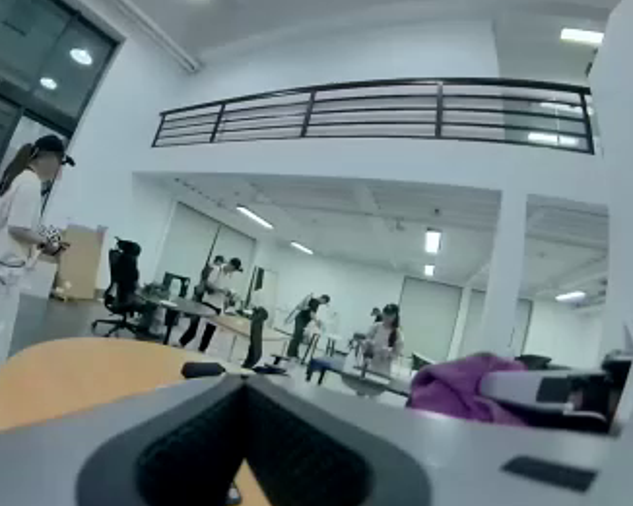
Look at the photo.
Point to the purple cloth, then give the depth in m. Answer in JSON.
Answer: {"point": [466, 382], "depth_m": 0.24}
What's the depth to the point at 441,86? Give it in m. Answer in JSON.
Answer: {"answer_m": 2.88}
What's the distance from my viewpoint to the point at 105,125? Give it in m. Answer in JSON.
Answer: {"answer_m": 3.54}
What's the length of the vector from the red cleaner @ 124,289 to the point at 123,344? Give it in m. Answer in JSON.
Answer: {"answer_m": null}
